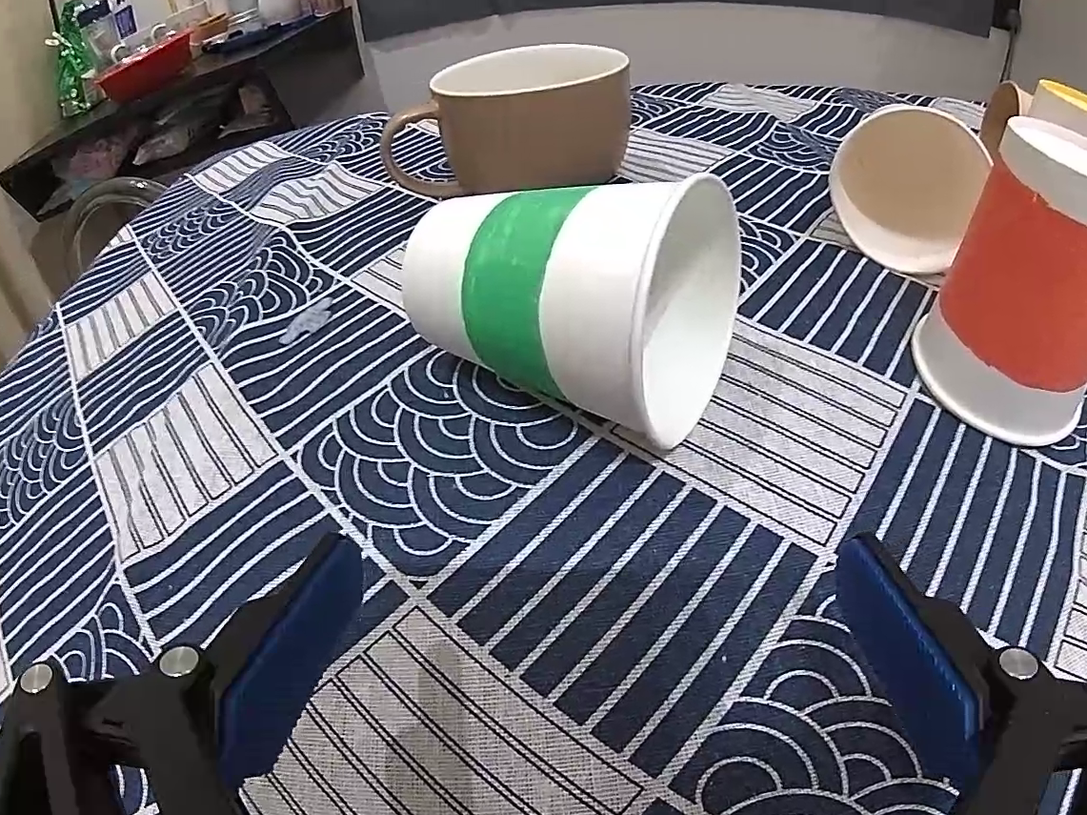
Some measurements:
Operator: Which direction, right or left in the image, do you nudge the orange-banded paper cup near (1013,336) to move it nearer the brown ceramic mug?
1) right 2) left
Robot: 2
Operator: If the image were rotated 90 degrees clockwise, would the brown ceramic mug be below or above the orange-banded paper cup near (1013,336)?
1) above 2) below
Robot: 1
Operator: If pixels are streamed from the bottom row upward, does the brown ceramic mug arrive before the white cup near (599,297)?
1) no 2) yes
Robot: 1
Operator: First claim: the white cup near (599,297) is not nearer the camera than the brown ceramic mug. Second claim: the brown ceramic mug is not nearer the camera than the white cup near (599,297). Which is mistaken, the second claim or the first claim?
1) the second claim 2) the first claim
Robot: 2
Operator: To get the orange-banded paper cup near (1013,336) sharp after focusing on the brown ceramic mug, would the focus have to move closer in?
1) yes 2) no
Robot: 1
